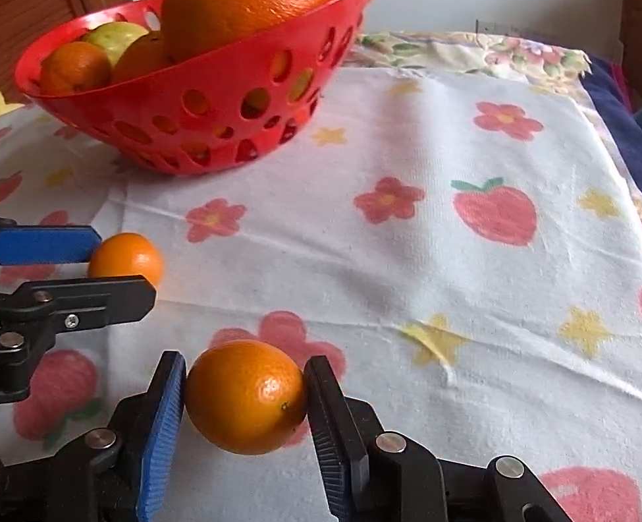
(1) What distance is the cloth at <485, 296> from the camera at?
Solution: about 16.4 centimeters
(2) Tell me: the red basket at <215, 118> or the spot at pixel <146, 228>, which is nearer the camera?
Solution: the red basket at <215, 118>
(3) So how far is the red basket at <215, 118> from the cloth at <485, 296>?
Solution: about 14.5 centimeters
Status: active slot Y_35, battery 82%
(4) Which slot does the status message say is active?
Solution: Y_35
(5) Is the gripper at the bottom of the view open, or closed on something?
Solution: Closed on an orange fruit
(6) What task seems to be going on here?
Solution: Small orange fruits are being picked up or moved near a bowl of fruit.
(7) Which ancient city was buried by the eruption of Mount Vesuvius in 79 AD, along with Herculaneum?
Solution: Pompeii
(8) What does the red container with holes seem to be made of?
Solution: Plastic
